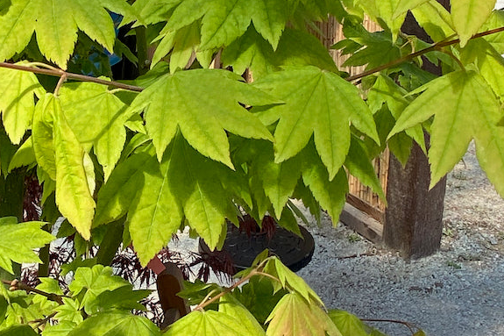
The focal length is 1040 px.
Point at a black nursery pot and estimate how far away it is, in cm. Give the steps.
Position in the image: (271, 241)
Opposite edges: (200, 244), (315, 248)
Span in pixels = sqrt((315 - 200)**2 + (248 - 244)**2) = 115 px
True span ~ 34.4 cm
Distance from the camera = focal length * true span / span in pixels = 1040 * 34.4 / 115 = 311.1 cm
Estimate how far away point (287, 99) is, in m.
1.330
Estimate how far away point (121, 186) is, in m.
1.350
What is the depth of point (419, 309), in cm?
302.9
